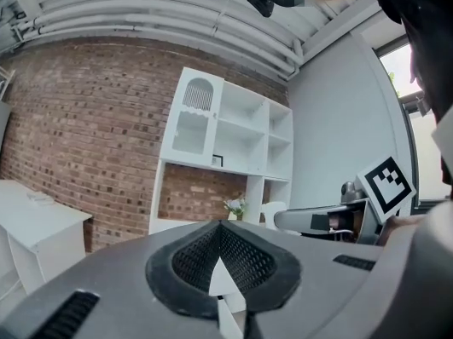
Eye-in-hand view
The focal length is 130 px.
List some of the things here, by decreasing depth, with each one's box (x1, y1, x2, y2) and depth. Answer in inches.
1. white cabinet: [219, 83, 269, 133]; 46.7 in
2. white cabinet: [212, 120, 265, 175]; 44.0 in
3. white cabinet: [265, 102, 293, 180]; 43.4 in
4. small picture frame: [212, 155, 224, 168]; 40.3 in
5. white shelf rack: [149, 68, 293, 233]; 31.6 in
6. white cabinet: [161, 68, 224, 166]; 29.9 in

